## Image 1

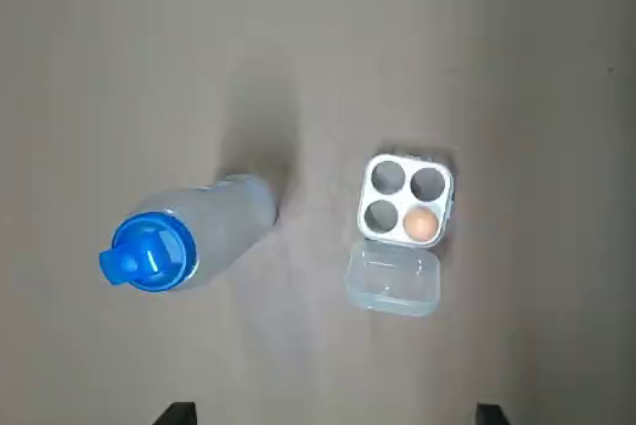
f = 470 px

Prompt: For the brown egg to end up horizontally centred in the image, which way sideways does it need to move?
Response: left

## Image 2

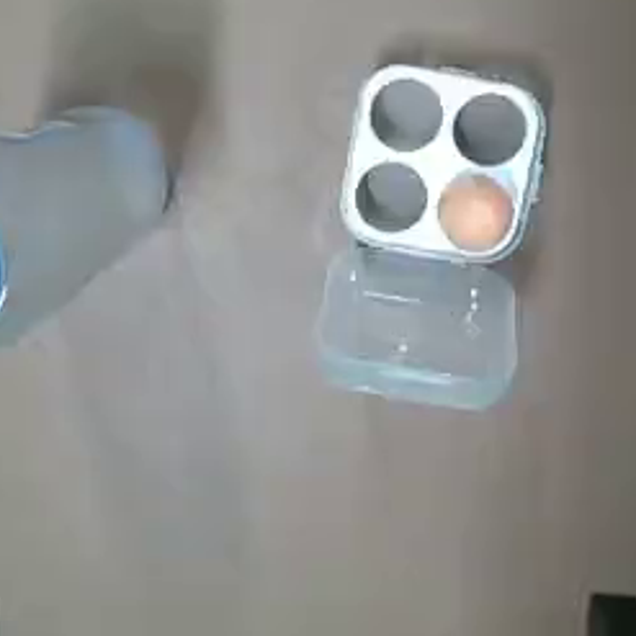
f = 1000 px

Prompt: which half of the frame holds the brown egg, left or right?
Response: right

